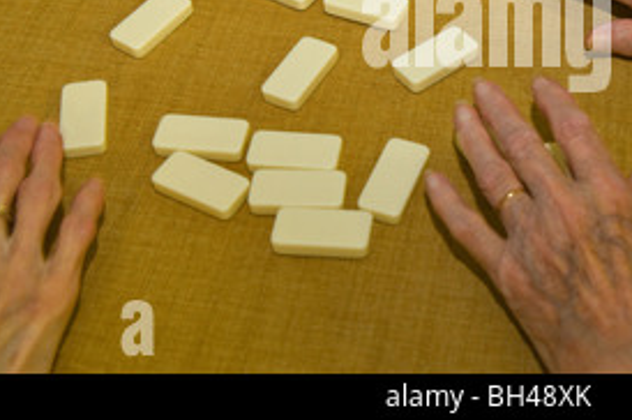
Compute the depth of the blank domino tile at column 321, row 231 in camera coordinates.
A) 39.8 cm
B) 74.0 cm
B) 74.0 cm
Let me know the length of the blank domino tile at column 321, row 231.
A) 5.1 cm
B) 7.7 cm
A) 5.1 cm
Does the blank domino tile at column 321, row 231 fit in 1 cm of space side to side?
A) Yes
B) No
B) No
